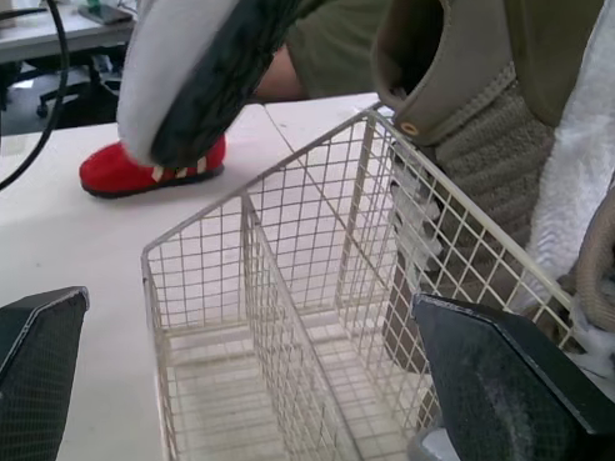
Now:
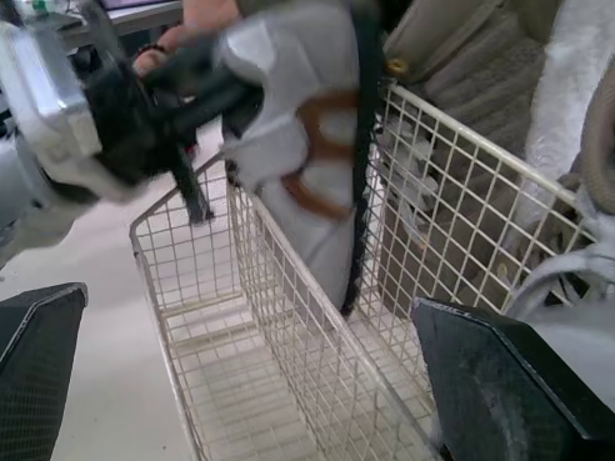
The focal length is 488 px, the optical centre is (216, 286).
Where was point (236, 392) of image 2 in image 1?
[225, 421]
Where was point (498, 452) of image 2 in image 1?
on the gripper
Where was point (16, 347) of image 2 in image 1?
on the gripper
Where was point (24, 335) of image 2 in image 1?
on the gripper
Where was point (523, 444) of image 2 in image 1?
on the gripper
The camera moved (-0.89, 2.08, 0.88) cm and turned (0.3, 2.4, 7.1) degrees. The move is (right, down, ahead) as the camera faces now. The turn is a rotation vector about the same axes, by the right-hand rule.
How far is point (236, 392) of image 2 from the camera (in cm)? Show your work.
Same point in image 1: (225, 421)
Lens distortion: small
Corrected for the turn = (225, 421) rotated by (-0.3, -2.4, -7.1) degrees = (221, 423)
Shift in y = 423 - 392 = 31 px
Pixels from centre = 423 - 286 = 137 px
Depth = (focal length · move down - pixels from centre · move ahead) / shift = (488 · 2.08 - 137 · 0.88) / 31 = (1015.04 - 120.56) / 31 = 894.48 / 31 = 28.9 cm
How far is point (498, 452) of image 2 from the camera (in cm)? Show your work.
Same point in image 1: it moves with the camera, so can't triangulate
Depth by eye ≈ 7.3 cm
